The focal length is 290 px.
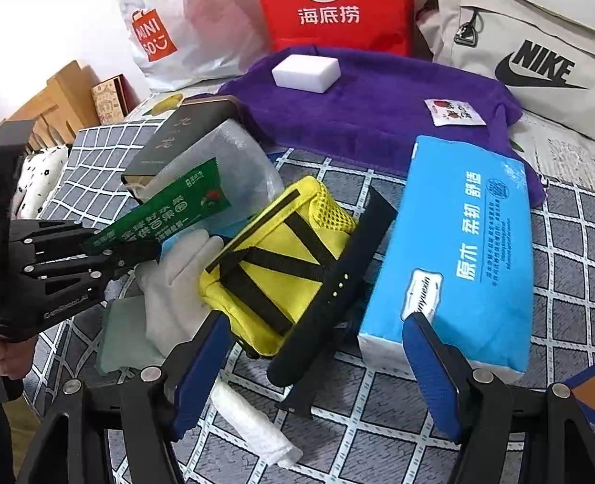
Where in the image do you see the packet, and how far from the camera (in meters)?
[163,220], 0.212 meters

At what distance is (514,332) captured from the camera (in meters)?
0.106

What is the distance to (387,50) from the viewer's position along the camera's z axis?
35.3 centimetres

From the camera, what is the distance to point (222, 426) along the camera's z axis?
0.516 ft

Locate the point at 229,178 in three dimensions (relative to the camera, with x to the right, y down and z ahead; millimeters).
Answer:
(-54, -50, 226)

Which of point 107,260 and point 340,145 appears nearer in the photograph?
point 107,260

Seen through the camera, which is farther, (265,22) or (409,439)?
(265,22)

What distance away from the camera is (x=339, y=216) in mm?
184

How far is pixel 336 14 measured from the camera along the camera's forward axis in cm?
33.2

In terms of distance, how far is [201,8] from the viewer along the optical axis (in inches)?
12.84

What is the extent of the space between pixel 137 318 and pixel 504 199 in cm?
27.5

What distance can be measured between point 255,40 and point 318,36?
0.386 ft

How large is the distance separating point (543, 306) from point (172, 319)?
0.262 metres

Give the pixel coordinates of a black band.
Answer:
(335, 292)

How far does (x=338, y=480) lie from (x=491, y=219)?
17.4 centimetres

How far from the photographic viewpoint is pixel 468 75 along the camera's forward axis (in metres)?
0.291

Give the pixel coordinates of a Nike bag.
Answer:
(530, 58)

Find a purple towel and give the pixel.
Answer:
[382, 106]

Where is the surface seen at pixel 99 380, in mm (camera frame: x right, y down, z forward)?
(-164, 112, 181)

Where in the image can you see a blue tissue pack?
(464, 258)

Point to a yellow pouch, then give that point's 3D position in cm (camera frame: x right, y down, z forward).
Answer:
(277, 268), at (-1.2, 1.6, 17.7)

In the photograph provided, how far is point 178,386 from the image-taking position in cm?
7.0

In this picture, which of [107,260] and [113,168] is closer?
[107,260]
